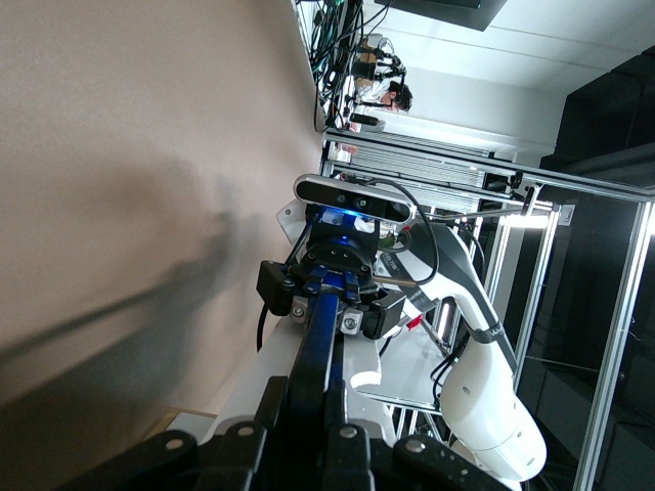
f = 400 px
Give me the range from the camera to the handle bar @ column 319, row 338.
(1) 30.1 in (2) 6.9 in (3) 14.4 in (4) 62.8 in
(2)
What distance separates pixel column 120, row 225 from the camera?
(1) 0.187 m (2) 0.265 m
(2)
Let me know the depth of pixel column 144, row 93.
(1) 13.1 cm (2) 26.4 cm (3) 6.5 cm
(2)
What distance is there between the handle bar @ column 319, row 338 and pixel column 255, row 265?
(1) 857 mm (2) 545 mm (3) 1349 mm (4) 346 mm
(2)
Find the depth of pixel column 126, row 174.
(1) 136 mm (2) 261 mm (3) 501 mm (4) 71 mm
(2)
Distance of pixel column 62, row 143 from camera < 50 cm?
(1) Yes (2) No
(1)
